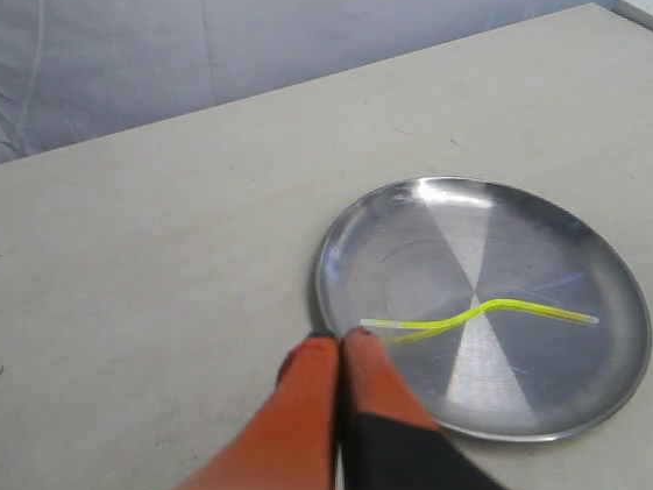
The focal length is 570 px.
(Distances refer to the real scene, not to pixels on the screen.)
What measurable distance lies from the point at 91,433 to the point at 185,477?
0.226 feet

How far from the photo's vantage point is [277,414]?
0.276 ft

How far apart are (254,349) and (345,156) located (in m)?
0.248

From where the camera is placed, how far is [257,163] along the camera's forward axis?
22.65 inches

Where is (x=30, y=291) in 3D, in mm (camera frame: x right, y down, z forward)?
(-227, 35, 451)

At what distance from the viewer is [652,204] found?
556 mm

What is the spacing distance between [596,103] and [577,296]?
0.329 metres

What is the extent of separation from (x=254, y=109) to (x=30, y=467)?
415 millimetres

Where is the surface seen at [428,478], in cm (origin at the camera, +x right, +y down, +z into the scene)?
(1.2, 2.7, 6.9)

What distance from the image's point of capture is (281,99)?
0.663 m

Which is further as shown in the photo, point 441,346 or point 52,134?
point 52,134

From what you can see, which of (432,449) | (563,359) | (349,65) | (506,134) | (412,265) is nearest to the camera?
(432,449)

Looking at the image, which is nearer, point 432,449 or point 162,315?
point 432,449

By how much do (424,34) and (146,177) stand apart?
0.518m

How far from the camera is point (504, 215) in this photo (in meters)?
0.528

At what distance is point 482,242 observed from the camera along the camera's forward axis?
506mm

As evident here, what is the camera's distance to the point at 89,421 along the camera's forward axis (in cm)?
38.1

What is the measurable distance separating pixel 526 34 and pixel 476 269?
0.487 meters

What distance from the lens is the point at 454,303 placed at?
0.460 meters

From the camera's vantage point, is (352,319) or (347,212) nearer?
(352,319)

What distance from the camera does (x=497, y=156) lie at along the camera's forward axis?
60.3 centimetres

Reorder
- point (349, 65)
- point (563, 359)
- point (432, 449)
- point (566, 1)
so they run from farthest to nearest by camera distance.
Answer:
point (566, 1), point (349, 65), point (563, 359), point (432, 449)

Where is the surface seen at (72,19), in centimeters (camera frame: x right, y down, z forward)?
(-27.1, -24.2, 61.5)
